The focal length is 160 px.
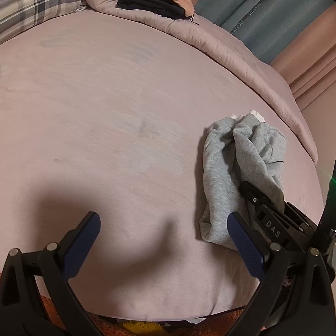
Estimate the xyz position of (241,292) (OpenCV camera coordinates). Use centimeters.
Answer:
(11.6, 19.2, 16.9)

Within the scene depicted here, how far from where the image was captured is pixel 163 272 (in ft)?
0.47

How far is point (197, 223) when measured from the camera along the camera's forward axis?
18.8cm

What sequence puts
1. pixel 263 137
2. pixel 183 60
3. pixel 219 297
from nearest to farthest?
pixel 219 297
pixel 263 137
pixel 183 60

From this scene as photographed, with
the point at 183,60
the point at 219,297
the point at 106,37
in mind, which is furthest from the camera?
the point at 183,60

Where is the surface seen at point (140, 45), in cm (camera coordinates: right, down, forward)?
(-7.1, -32.9, 32.8)

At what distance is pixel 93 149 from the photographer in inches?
6.68

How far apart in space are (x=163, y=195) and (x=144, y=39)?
452mm

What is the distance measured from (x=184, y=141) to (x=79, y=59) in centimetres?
26.1

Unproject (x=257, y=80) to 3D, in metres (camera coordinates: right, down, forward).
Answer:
(0.386, -0.374, 0.522)

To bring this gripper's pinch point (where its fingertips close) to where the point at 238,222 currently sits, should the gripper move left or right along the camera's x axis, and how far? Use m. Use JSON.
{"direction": "right", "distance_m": 0.049}

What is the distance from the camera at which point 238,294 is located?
0.17 meters

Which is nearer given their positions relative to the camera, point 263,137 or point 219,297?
point 219,297

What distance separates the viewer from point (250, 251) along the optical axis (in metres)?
0.07

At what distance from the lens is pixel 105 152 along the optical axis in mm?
175

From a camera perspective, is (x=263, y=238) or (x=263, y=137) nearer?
(x=263, y=238)

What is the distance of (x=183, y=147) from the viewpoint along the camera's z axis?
0.23m

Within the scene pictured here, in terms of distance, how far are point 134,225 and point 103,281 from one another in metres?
0.07

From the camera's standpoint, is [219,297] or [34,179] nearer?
[34,179]

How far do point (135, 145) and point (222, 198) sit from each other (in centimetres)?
12.7

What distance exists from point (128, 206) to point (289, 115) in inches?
33.36

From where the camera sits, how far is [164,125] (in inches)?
9.23

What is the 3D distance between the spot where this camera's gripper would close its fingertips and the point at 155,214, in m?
0.04

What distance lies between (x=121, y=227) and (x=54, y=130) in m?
0.14

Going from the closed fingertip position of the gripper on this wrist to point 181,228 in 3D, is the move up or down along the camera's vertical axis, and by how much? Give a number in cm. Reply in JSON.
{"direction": "down", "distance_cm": 3.5}

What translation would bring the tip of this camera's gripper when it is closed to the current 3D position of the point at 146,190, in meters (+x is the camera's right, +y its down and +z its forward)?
(-0.022, -0.010, 0.047)

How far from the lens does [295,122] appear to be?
61.2cm
